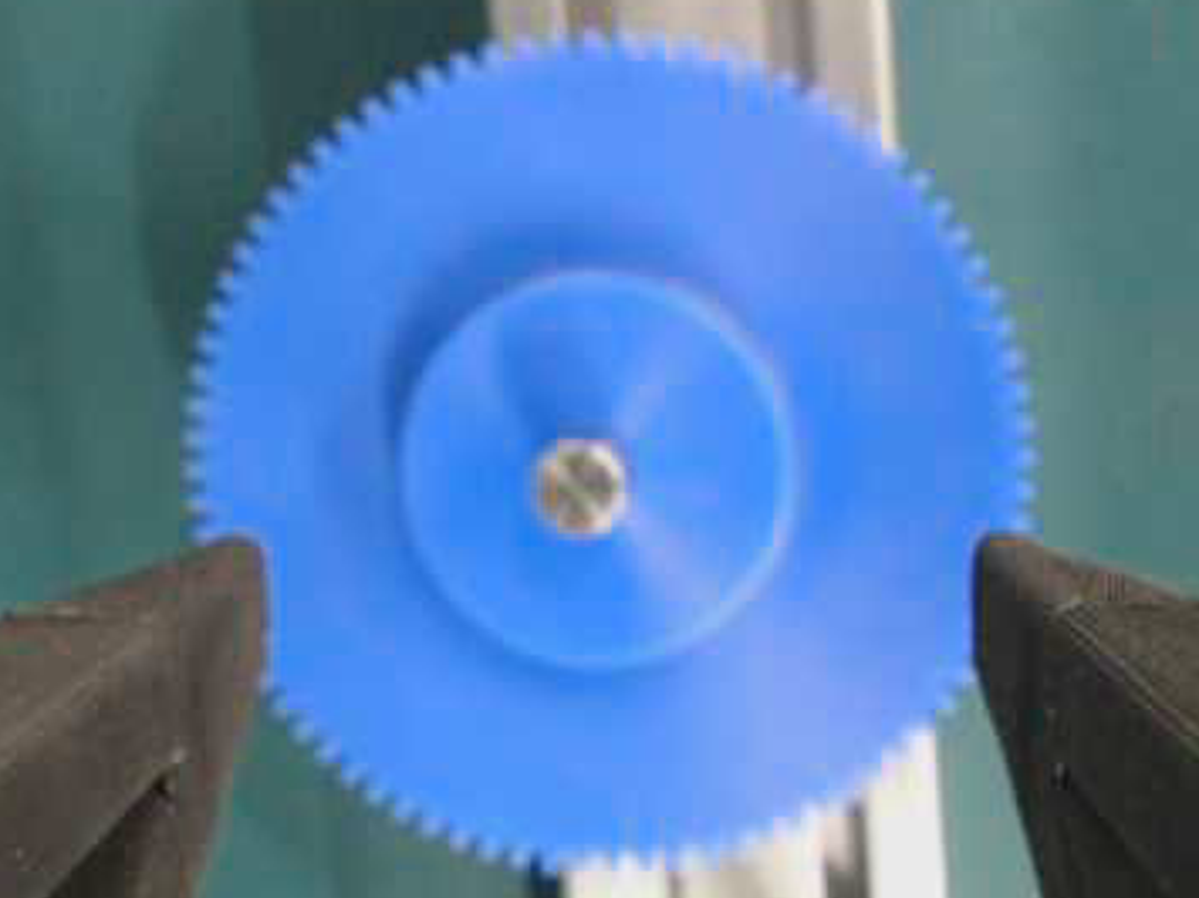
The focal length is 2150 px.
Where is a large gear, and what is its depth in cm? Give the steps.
Pixel: (609, 454)
Opposite edges: (452, 67), (773, 825)
Size in pixels = sqrt((773 - 452)^2 + (825 - 67)^2) = 823 px
Real size: about 12.3 cm
Distance = focal length * real size / size in pixels = 2150 * 12.3 / 823 = 32.1 cm
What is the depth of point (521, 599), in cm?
31.1
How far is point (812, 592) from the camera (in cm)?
31.8
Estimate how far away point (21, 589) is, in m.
0.38
